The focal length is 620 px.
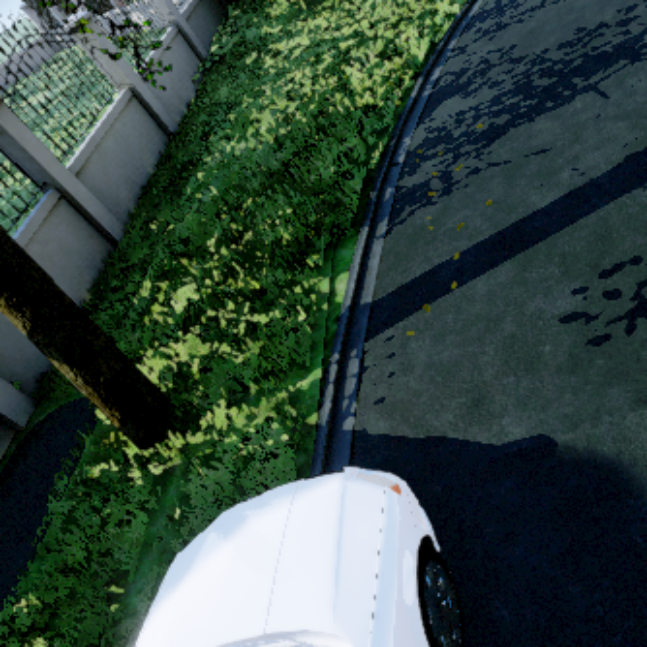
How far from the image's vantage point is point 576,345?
4329 millimetres

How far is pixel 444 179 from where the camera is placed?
22.6ft

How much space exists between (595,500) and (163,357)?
16.2 ft

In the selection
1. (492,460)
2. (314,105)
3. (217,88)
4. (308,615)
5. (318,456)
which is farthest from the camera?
(217,88)

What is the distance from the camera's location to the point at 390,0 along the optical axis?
1225 centimetres

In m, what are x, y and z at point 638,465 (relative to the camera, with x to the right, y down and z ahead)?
(1.91, 0.87, 3.48)

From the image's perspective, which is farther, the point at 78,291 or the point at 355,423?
the point at 78,291

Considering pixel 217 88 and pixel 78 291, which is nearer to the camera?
pixel 78 291

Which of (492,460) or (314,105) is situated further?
(314,105)

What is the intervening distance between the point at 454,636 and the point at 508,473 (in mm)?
1079

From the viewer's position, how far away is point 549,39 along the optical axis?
7.87m

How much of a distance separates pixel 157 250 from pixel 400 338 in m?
5.21

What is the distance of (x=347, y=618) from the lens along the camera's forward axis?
2909mm

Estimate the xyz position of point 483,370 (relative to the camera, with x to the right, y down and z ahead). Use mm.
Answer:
(1257, 372, 4681)

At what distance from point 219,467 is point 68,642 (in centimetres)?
162

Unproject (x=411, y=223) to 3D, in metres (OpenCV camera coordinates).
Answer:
(0.98, -1.08, 6.66)

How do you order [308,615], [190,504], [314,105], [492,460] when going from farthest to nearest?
[314,105], [190,504], [492,460], [308,615]

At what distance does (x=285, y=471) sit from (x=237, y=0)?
1686 centimetres

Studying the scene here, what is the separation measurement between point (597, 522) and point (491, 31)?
26.1 ft

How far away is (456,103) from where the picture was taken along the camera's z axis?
26.3ft

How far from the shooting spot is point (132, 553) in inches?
210

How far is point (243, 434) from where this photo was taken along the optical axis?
18.8 feet

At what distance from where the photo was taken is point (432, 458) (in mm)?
4411
